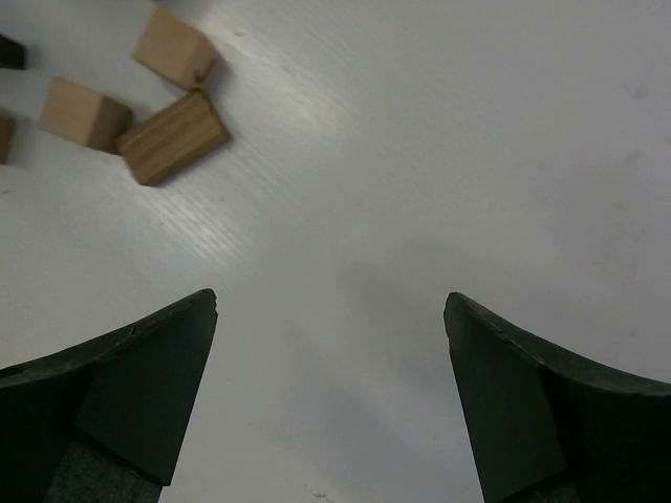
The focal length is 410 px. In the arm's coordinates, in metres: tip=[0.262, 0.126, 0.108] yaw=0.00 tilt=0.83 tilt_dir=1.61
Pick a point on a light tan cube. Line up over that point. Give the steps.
Light tan cube: at (173, 49)
Going straight down, the gripper lands at: (344, 272)
Error right in the picture ≈ -0.088 m
Error up in the picture ≈ 0.120 m
Picture right, in the arm's axes = (cos(yaw), sin(yaw)) = (cos(0.00), sin(0.00)) = (1.000, 0.000)
Picture up, in the arm's axes = (-sin(yaw), cos(yaw)) = (0.000, 1.000)
Move = error right × picture right + error up × picture up = -0.088 × (1.000, 0.000) + 0.120 × (0.000, 1.000) = (-0.088, 0.120) m
Goal = tip + move = (0.262, 0.126) + (-0.088, 0.120) = (0.174, 0.246) m
Distance to move = √((-0.088)² + 0.120²) = 0.149 m
Lined up before the move (within 0.02 m)? 0.149 ≥ 0.02, so no
